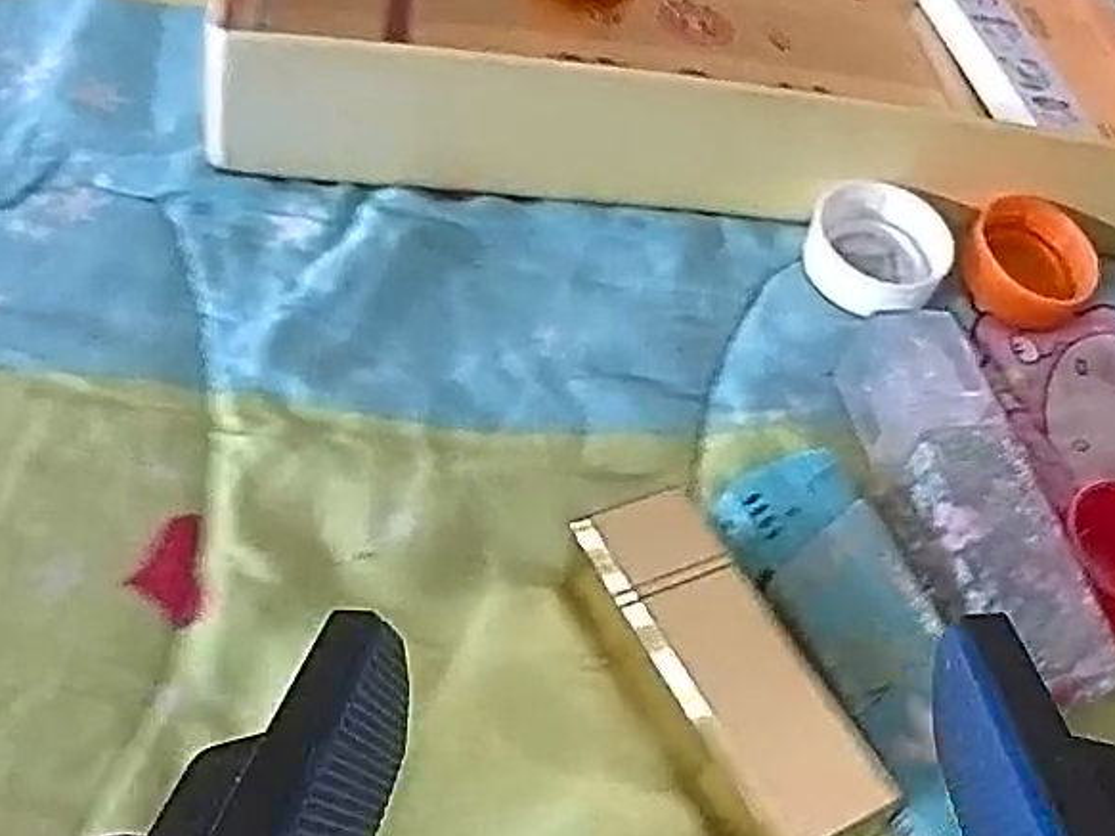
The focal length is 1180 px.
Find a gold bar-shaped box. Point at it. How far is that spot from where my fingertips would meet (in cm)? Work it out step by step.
Where the fingertips would meet: pixel (675, 637), depth ≈ 13.1 cm
Gold bar-shaped box: pixel (769, 750), depth ≈ 15.3 cm
Forward = object depth - fingertip depth = 15.3 - 13.1 = 2.2 cm
Right of the fingertips ≈ 1.3 cm
Down from the fingertips ≈ 2.2 cm
Distance = sqrt(forward^2 + right^2 + down^2) = sqrt(2.2^2 + 1.3^2 + 2.2^2) = 3.4 cm
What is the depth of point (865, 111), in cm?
24.3
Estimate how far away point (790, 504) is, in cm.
19.4
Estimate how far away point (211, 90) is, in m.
0.217
